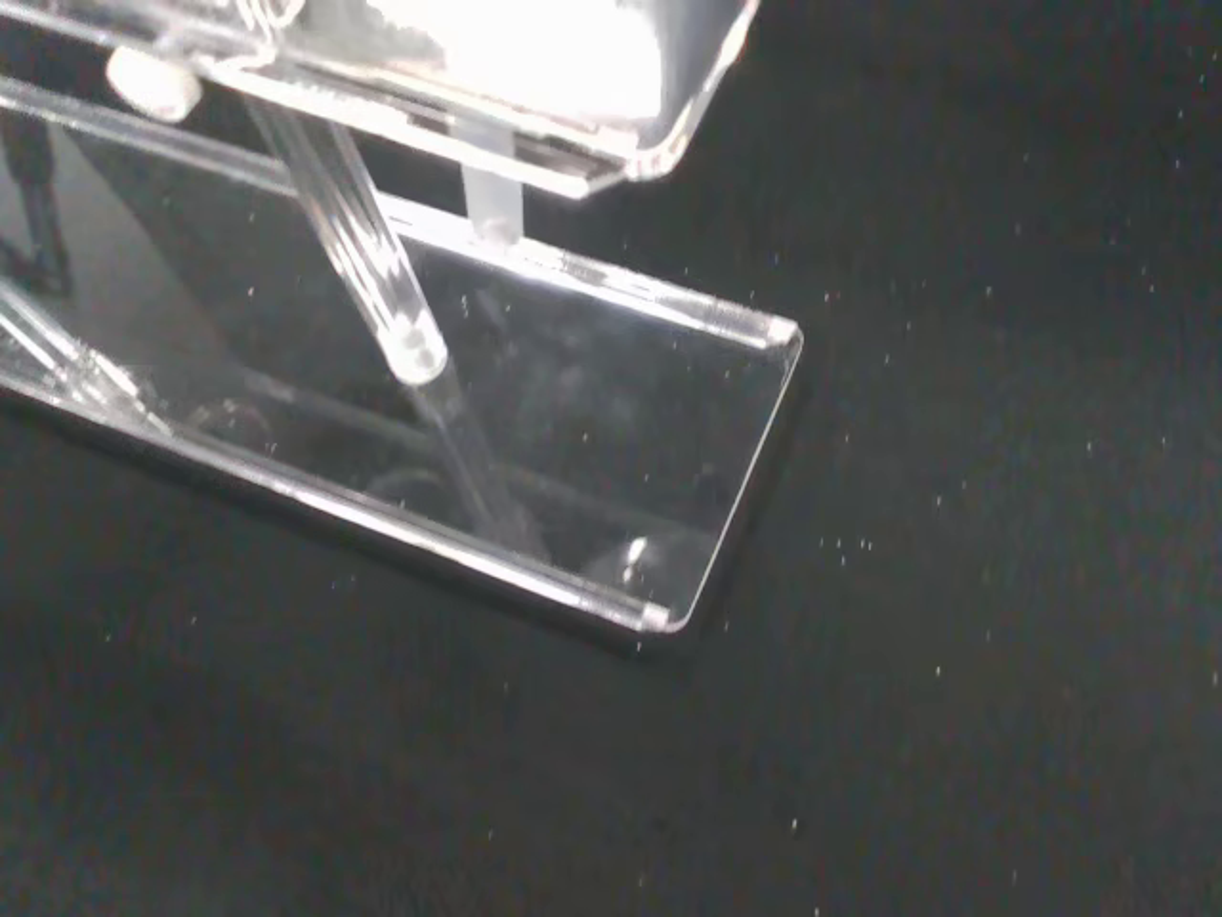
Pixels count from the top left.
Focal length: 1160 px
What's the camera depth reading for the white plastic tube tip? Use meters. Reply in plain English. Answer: The camera's distance to the white plastic tube tip comes out to 0.189 metres.
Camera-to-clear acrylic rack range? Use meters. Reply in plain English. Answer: The distance from the camera to the clear acrylic rack is 0.318 metres.
